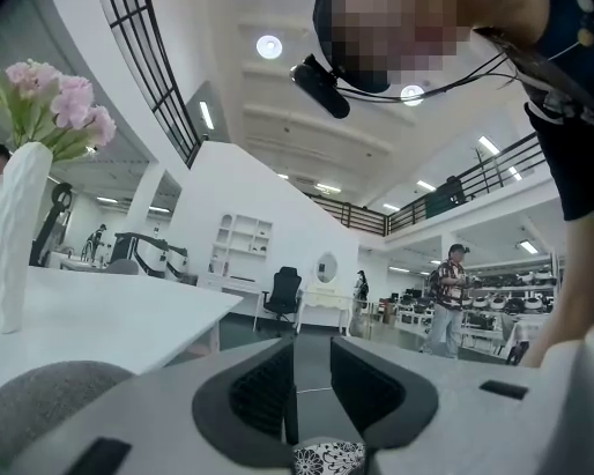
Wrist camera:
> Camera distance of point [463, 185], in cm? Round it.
306 cm
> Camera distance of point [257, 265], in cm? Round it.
303 cm
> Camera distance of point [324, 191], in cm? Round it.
817 cm
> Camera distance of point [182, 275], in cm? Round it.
252 cm
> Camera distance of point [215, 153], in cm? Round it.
347 cm
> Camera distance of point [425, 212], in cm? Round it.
388 cm
